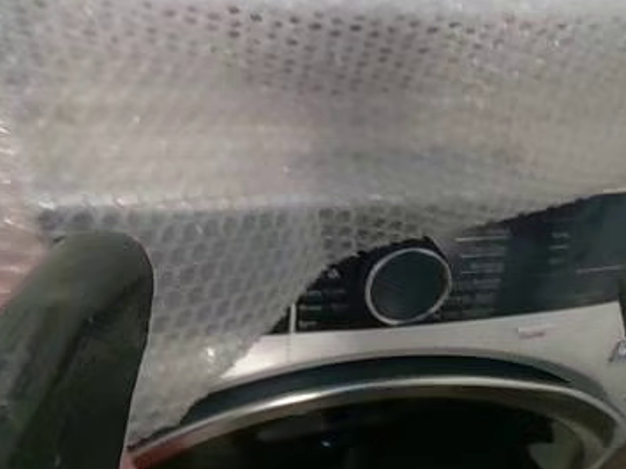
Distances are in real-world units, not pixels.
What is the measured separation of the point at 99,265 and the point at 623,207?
37.4 cm

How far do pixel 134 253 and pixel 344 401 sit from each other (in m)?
0.354

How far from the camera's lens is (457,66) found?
255 mm

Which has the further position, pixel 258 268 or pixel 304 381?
pixel 304 381

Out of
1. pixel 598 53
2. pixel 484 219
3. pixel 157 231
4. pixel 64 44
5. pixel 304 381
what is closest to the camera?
pixel 64 44

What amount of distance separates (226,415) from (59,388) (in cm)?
35.9

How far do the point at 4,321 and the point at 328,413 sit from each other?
458 millimetres

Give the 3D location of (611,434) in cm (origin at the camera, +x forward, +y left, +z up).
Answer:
(54.3, -23.0, -15.4)

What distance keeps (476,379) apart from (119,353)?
1.282 feet

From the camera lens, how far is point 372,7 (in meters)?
0.230

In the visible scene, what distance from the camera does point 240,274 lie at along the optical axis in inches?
12.99

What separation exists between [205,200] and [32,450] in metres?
0.231

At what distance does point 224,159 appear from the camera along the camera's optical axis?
0.278m

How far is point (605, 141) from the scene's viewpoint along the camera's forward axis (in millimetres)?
298

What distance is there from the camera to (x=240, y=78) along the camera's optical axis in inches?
9.80

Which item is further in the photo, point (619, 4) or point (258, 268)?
point (258, 268)

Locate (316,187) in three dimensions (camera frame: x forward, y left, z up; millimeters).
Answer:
(302, -2, 20)

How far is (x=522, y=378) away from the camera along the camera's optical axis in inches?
18.01

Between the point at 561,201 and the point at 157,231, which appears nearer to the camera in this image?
the point at 157,231

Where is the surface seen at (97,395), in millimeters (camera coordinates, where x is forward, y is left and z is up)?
(78, 23, -18)

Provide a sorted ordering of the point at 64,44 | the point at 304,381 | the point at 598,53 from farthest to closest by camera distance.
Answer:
the point at 304,381, the point at 598,53, the point at 64,44

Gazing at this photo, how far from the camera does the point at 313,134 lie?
0.277 m

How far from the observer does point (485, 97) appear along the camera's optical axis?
270 mm
